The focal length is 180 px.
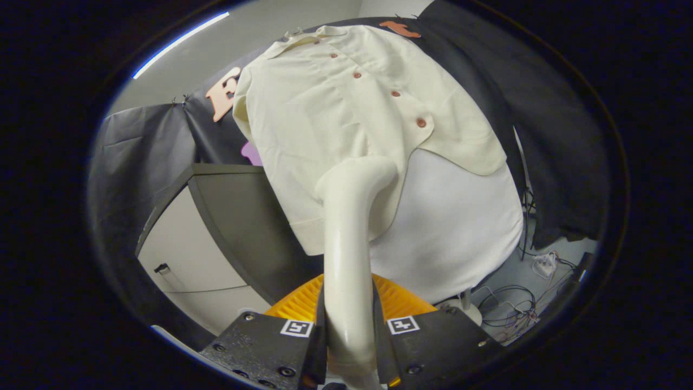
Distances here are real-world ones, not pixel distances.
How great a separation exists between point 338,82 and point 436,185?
10.12 inches

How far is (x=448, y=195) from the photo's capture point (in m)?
0.23

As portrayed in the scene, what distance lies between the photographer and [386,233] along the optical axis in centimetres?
24.2

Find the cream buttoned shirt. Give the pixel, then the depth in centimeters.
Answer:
(346,108), 24.3 centimeters

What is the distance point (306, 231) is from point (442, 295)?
0.23 metres

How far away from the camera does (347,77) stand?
238mm

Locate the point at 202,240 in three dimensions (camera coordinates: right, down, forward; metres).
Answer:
(-0.169, 0.050, 0.146)

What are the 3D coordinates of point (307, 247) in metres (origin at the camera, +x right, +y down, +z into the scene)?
(-0.064, 0.076, 0.250)

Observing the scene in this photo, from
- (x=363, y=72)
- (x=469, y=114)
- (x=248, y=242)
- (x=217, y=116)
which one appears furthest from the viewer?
(x=217, y=116)

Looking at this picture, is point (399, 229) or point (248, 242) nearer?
point (248, 242)

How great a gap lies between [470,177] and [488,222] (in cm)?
8.4

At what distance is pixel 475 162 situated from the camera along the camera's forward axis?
0.22 m

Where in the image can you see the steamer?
(346,238)

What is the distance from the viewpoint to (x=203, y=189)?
0.461ft

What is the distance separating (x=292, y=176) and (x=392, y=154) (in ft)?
0.49

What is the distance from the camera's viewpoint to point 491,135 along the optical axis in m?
0.20

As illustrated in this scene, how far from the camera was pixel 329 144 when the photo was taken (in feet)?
0.81

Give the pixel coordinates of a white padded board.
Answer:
(460,228)

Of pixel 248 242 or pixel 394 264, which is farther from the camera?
pixel 394 264

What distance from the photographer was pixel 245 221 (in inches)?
7.33
